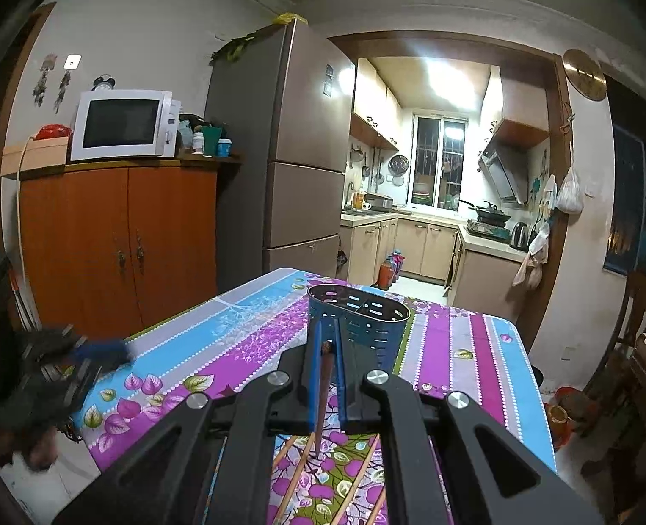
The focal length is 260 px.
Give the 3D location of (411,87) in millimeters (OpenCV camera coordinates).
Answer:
(999, -2002, 2344)

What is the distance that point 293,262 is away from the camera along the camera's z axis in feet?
3.804

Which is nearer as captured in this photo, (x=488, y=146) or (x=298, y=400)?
(x=298, y=400)

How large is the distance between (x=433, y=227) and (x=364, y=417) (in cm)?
317.3

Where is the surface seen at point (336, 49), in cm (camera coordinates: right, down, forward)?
(6.2, -109.1, 99.6)

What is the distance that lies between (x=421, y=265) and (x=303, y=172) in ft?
8.031

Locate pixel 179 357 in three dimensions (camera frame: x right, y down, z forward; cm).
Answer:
(-25.5, 16.7, 38.8)

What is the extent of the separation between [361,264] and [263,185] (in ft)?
4.516

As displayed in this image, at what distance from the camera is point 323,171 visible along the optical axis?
47.04 inches

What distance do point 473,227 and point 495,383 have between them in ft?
6.213

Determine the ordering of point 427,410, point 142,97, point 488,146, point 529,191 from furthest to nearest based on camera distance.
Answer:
point 488,146 > point 529,191 > point 142,97 > point 427,410

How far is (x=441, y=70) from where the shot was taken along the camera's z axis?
5.785 feet

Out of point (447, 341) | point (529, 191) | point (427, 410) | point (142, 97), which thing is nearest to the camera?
point (427, 410)

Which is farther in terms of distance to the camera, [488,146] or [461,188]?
[461,188]

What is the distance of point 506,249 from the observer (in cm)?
144.4

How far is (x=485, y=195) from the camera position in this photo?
283.6 centimetres

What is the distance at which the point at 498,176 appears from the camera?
6.763 ft

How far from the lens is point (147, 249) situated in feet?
2.569

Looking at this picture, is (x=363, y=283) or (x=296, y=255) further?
(x=363, y=283)

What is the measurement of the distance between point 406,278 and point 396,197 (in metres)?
1.149

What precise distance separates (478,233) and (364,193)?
169.2 centimetres

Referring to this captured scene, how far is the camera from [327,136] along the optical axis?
1160 mm

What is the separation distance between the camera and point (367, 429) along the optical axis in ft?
0.214
